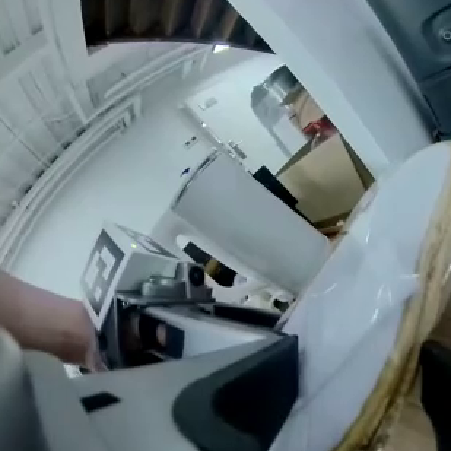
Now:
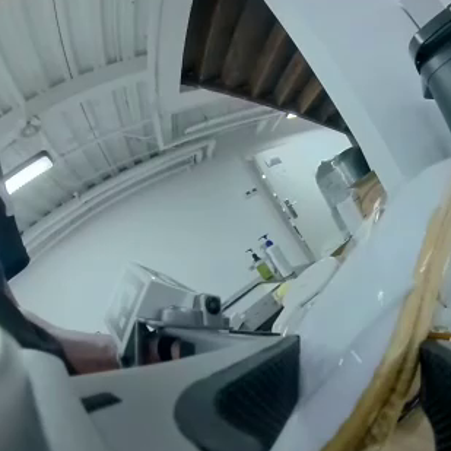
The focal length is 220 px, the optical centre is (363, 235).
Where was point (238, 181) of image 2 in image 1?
[174, 133]
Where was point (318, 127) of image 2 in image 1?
[251, 54]
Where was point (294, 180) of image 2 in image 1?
[235, 119]
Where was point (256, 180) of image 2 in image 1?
[193, 127]
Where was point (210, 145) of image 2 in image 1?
[136, 102]
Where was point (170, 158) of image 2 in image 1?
[97, 129]
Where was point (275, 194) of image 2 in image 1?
[219, 141]
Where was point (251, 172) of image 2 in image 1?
[186, 120]
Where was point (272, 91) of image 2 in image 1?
[187, 24]
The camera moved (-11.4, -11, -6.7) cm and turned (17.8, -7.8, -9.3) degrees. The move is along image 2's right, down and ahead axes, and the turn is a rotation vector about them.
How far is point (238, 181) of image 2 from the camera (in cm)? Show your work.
Match in image 1: (174, 133)
Lens distortion: too large to triangulate
Depth ≈ 296.5 cm
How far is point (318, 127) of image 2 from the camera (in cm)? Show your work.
Match in image 1: (251, 54)
Lens distortion: too large to triangulate
Depth ≈ 397.3 cm
